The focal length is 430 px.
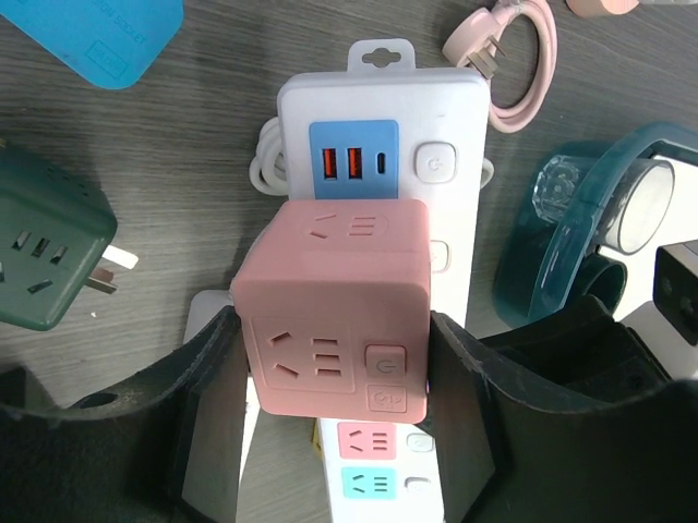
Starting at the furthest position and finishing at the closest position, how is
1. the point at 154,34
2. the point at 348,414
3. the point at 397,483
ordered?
the point at 397,483, the point at 154,34, the point at 348,414

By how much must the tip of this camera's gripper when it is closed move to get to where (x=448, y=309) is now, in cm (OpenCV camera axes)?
(4.8, 0.3, 4.3)

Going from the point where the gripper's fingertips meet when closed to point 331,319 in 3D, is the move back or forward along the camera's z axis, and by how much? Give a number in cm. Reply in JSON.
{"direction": "back", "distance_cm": 2.6}

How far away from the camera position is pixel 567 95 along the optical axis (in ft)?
1.282

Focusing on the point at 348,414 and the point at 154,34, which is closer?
the point at 348,414

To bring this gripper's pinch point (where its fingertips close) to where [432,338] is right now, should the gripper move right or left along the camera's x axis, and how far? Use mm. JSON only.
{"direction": "right", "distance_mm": 27}

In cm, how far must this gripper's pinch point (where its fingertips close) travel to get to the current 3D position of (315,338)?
2.3

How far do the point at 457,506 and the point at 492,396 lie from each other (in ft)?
0.126

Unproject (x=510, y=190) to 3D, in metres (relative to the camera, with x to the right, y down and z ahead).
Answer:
(0.150, -0.069, 0.398)

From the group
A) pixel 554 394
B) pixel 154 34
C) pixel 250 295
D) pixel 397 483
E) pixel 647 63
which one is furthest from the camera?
pixel 647 63

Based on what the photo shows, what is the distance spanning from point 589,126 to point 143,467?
1.605 feet

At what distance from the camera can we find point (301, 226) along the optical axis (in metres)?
0.145

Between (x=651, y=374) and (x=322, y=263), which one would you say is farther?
(x=651, y=374)

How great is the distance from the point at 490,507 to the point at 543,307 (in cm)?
31.4

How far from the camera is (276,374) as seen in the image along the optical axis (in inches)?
5.41

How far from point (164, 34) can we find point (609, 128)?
44.7 centimetres

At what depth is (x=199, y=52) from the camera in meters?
0.213

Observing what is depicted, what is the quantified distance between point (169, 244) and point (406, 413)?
17.0cm

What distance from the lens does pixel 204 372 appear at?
88 mm

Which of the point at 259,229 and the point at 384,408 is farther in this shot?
the point at 259,229

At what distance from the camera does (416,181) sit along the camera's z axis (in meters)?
0.162

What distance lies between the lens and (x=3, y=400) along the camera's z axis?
8.00 inches

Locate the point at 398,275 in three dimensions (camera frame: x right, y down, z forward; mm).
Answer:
(13, 3, 117)

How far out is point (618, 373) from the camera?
206 millimetres

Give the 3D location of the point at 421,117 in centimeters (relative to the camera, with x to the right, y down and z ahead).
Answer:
(2.5, -5.1, 14.9)

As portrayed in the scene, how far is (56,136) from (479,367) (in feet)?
0.686

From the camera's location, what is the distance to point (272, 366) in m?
0.136
